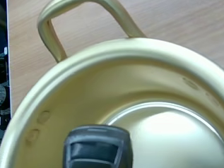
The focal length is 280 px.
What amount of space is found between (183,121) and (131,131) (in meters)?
0.042

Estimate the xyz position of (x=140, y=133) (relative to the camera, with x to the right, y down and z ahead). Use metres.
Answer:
(0.022, 0.038, 0.208)

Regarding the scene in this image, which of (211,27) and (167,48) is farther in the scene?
(211,27)

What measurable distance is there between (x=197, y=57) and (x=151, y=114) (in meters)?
0.077

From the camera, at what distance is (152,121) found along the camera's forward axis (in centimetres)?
20.5

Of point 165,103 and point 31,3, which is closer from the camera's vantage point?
point 165,103

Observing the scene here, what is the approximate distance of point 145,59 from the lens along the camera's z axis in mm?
158

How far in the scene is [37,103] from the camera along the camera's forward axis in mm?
185

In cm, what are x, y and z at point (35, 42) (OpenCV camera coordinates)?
(-8.0, -4.3, 29.6)

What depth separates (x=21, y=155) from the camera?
0.617 feet

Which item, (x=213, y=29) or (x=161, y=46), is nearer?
(x=161, y=46)

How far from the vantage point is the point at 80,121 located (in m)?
0.212

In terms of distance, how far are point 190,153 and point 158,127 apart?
0.102 ft

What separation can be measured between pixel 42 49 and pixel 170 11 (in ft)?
0.446

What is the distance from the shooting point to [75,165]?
10.1 centimetres

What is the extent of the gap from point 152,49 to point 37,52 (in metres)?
0.170

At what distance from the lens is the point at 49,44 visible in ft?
0.577

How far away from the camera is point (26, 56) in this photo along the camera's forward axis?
11.70 inches

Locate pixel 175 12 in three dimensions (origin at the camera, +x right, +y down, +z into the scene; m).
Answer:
(0.051, -0.057, 0.225)

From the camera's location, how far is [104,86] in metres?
0.194

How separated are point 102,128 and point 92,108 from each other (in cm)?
10.1

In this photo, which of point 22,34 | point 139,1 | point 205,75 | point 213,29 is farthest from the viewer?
point 22,34

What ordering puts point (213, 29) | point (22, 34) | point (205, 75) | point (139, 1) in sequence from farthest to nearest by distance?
point (22, 34) > point (139, 1) > point (213, 29) > point (205, 75)
